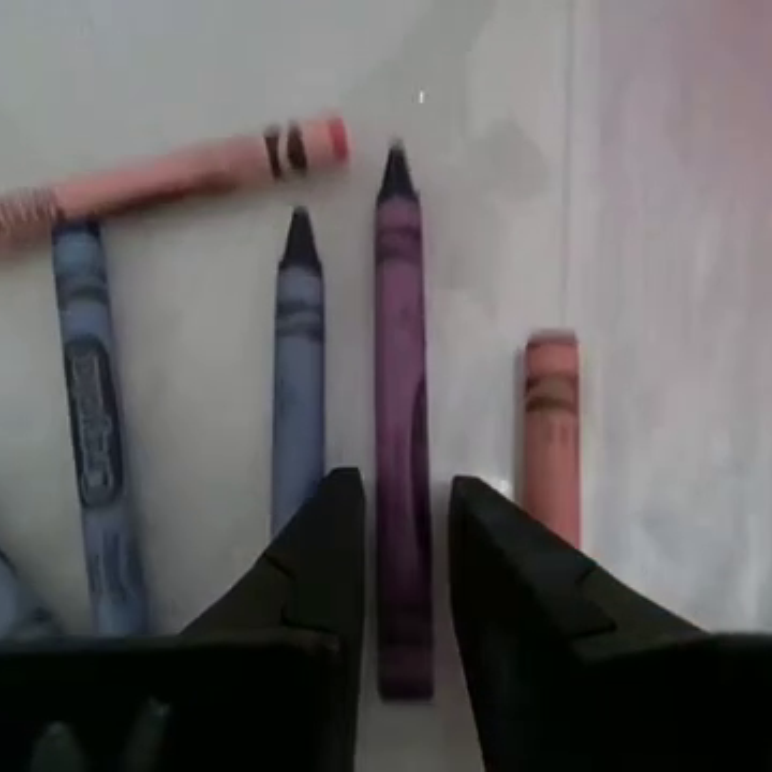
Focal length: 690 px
**Question:** In order to align with the blue crayon near <299, 367>, should the arm translate left or right?
**Answer:** Left

**Question:** Distance the end effector must still advance to draw level with the purple crayon near <397, 322>?
**Answer:** 1 cm

**Question:** Which way and how far, horizontally and vertically, to line the fingers up with the purple crayon near <397, 322>?
**Answer:** 0 cm to the left / 3 cm up

